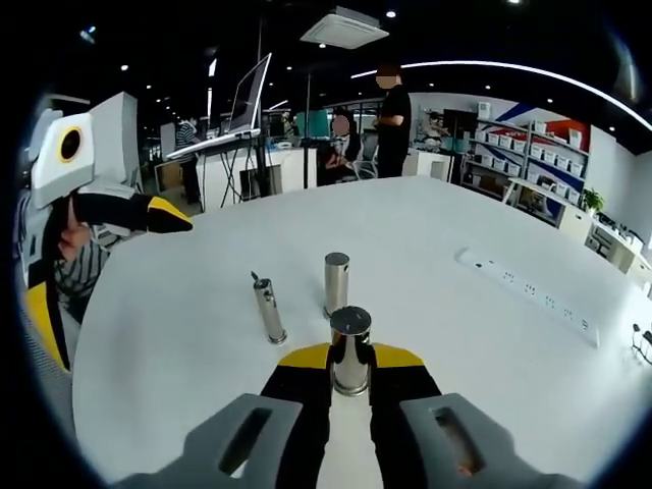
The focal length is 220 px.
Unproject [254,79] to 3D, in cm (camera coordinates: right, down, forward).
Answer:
(-26.5, -52.7, 47.3)

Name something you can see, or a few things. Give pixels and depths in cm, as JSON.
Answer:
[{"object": "monitor", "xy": [249, 96], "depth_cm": 50.5}]

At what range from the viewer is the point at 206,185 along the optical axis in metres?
1.591

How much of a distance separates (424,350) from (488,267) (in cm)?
20.4

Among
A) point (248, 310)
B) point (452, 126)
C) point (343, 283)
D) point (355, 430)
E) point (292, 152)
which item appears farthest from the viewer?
point (452, 126)

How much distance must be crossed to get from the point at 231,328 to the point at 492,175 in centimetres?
556.2

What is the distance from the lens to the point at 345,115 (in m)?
2.097

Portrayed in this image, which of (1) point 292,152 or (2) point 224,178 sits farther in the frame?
(1) point 292,152

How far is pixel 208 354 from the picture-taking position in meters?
0.148

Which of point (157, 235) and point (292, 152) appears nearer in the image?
point (157, 235)

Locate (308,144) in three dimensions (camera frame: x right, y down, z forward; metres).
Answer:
(-0.265, -0.890, 1.649)

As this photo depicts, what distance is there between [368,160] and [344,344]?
8.696ft

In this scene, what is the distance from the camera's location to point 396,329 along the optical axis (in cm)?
18.8

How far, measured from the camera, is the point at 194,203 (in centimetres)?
291.6

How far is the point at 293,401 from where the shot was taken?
5.7 cm

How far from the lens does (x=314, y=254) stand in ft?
0.983

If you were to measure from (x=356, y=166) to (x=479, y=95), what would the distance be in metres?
4.364

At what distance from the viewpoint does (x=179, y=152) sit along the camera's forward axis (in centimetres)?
38.0
